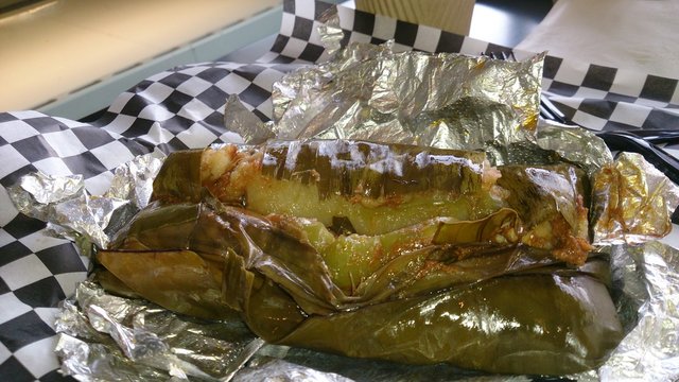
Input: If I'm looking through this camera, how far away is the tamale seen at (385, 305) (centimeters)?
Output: ~27.2 cm
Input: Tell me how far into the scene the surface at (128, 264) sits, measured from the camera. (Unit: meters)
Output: ~0.283 m
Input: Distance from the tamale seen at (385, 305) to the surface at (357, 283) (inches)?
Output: ~0.4 in
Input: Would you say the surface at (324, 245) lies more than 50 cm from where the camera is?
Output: nope
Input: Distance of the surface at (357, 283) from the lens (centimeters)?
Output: ~27.4 cm
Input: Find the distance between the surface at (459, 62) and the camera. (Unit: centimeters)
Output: ~34.3 cm
